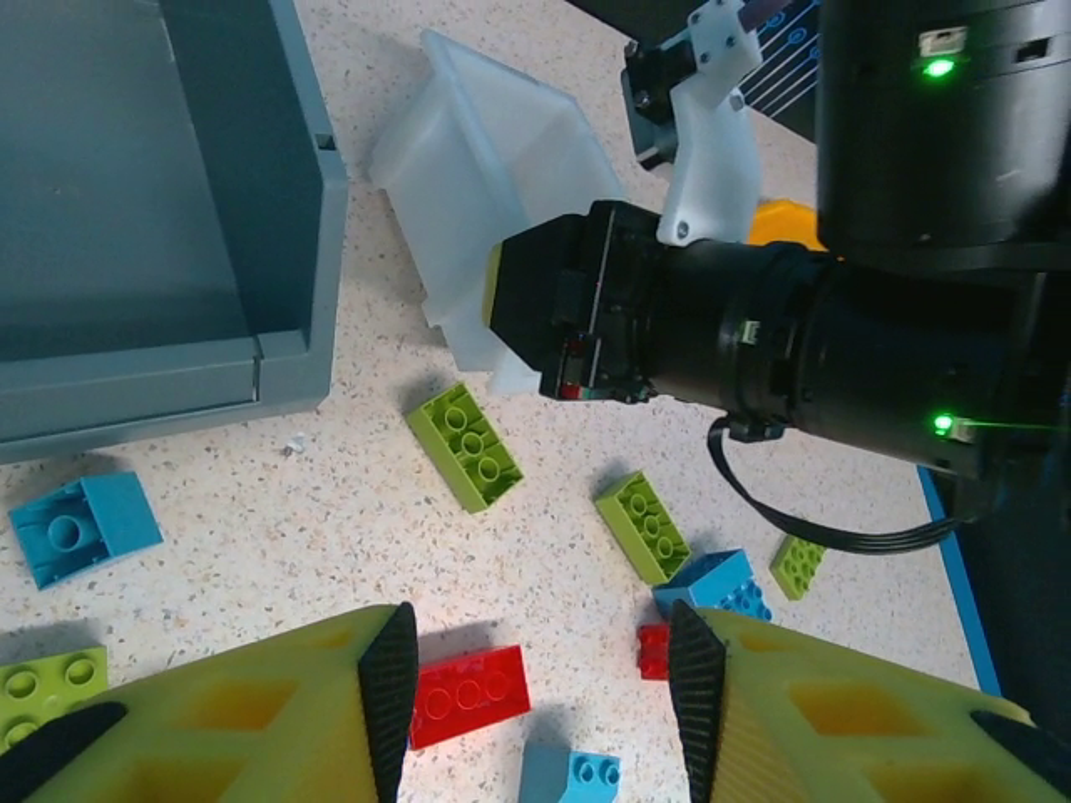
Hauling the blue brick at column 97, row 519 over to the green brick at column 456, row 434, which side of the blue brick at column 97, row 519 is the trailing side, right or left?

Left

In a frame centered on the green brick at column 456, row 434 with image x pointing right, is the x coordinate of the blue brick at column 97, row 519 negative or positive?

Negative

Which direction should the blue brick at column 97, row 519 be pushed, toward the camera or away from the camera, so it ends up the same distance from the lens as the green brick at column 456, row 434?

Away from the camera

